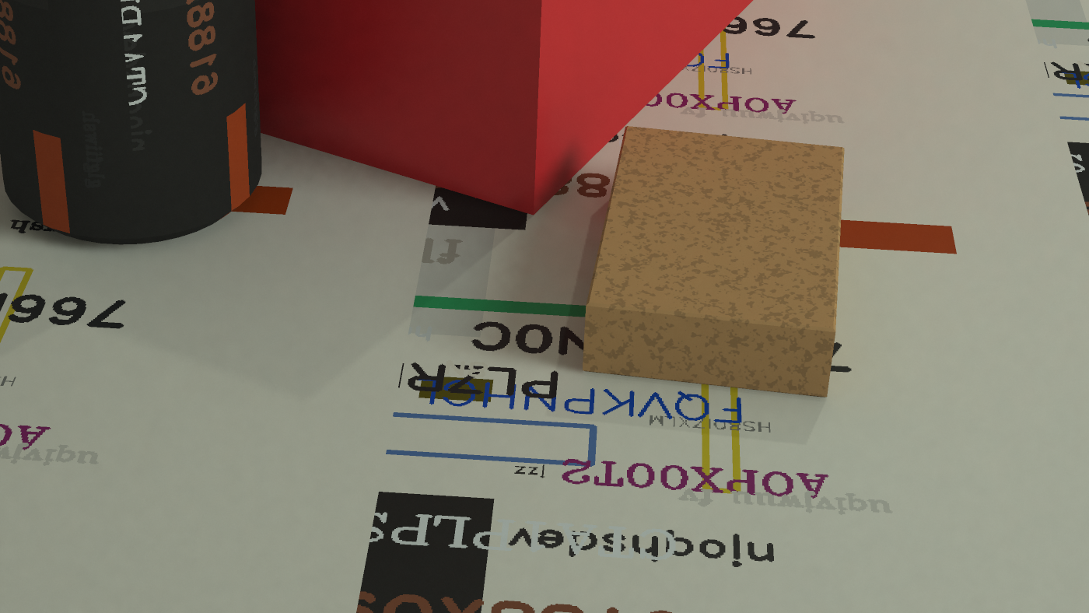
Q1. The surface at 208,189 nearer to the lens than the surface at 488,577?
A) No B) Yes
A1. A

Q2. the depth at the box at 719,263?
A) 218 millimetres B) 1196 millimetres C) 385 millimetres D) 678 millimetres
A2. D

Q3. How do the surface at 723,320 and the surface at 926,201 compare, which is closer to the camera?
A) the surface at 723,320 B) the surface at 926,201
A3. A

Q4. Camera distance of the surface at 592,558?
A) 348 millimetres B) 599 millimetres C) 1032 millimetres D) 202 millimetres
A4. B

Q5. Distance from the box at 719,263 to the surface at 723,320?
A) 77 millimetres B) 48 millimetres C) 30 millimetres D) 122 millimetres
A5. C

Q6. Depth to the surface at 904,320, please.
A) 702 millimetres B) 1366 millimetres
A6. A

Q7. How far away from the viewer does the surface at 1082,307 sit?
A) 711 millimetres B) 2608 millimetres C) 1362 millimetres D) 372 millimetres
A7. A

